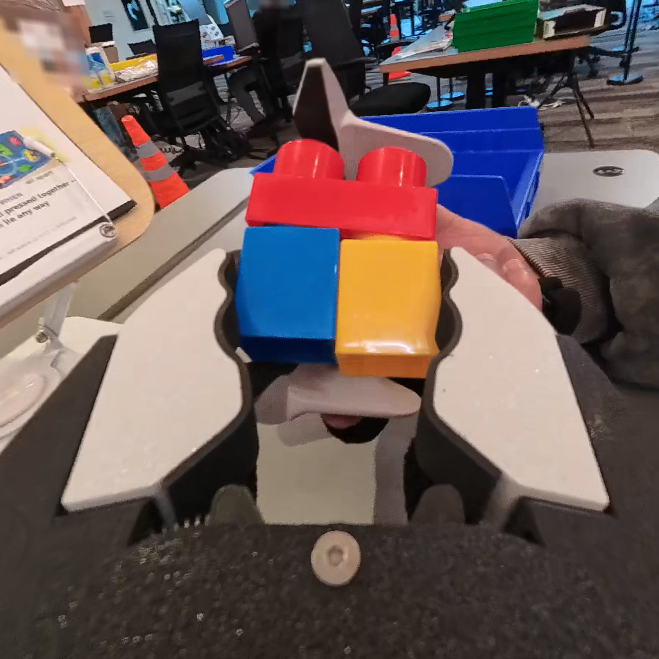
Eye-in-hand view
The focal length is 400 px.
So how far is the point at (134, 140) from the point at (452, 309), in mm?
1977 mm
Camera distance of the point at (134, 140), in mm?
1663 mm
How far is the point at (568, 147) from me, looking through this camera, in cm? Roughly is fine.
222 cm
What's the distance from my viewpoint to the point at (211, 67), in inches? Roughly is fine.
113 in
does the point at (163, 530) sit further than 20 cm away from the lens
No
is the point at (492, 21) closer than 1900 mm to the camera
Yes
